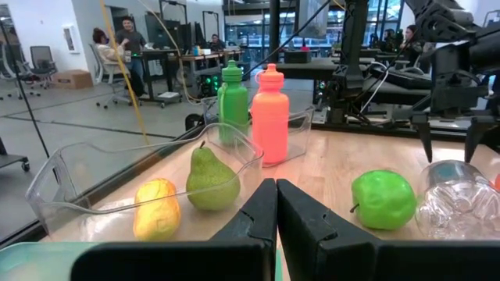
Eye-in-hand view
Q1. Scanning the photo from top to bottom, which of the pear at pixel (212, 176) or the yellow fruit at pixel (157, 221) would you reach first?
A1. The pear

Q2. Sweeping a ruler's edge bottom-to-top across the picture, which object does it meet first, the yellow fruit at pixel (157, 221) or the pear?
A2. The yellow fruit

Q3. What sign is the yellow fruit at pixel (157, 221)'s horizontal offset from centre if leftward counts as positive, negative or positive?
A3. Positive

